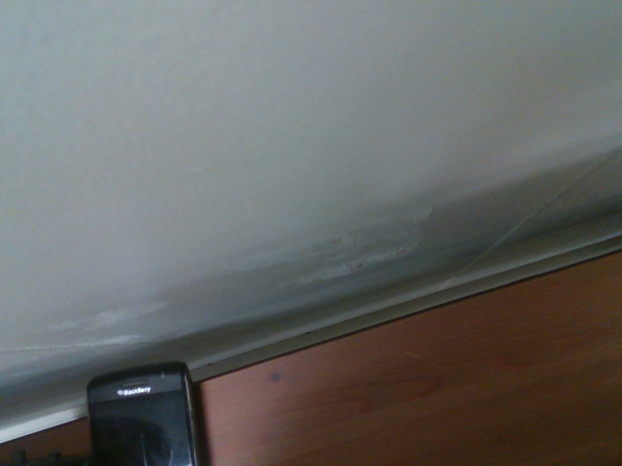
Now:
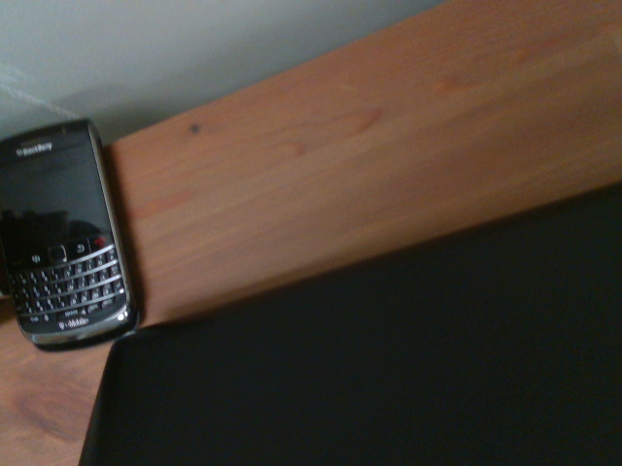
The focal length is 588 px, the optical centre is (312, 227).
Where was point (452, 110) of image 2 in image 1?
[505, 385]
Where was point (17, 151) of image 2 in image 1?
[119, 392]
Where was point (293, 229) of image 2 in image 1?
out of view
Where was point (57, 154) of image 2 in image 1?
[154, 397]
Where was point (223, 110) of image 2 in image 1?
[301, 362]
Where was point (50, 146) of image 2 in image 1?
[148, 389]
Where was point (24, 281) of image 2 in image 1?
out of view
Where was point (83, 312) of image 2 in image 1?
out of view
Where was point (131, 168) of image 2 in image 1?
[215, 407]
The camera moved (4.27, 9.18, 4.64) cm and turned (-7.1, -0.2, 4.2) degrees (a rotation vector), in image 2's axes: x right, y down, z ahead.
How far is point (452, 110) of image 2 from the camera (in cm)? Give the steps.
Same point in image 1: (505, 385)
Lens distortion: small
With the camera's turn undone = (505, 385) rotated by (7.1, 0.2, -4.2) degrees = (511, 295)
Parallax in y = 295 - 110 = 185 px
Pixels from centre = 295 - 227 = 68 px
Depth = (focal length × move down - pixels from centre × move ahead) / parallax = (588 × 9.18 - 68 × 4.64) / 185 = (5397.84 - 315.52) / 185 = 5082.32 / 185 = 27.5 cm
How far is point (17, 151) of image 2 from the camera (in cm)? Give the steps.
Same point in image 1: (119, 392)
Lens distortion: small
With the camera's turn undone = (119, 392) rotated by (7.1, 0.2, -4.2) degrees = (136, 329)
Parallax in y = 329 - 151 = 178 px
Pixels from centre = 329 - 227 = 102 px
Depth = (focal length × move down - pixels from centre × move ahead) / parallax = (588 × 9.18 - 102 × 4.64) / 178 = (5397.84 - 473.28) / 178 = 4924.56 / 178 = 27.7 cm
